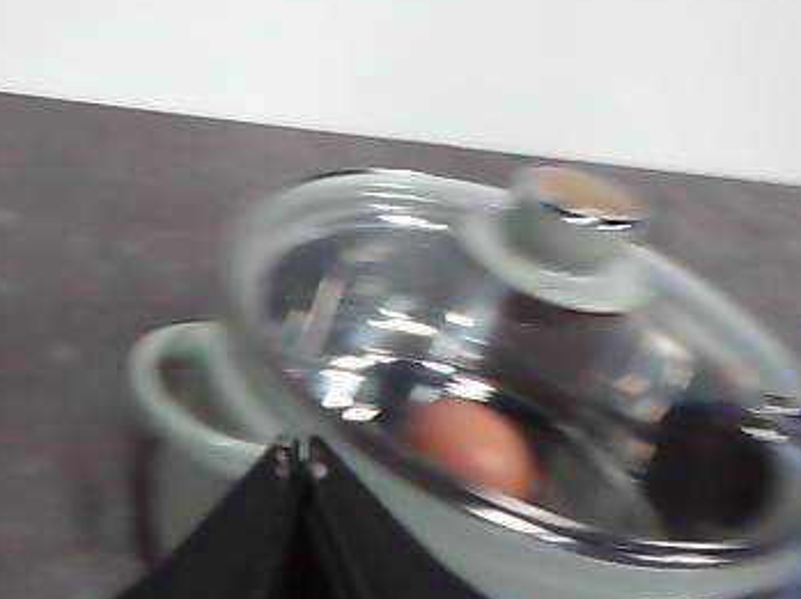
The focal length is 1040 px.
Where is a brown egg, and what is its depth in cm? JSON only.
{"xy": [469, 437], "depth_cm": 41.0}
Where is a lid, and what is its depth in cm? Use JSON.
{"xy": [616, 414], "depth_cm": 46.5}
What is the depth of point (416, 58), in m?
0.91
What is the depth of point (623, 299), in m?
0.36
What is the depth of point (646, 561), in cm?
29.6
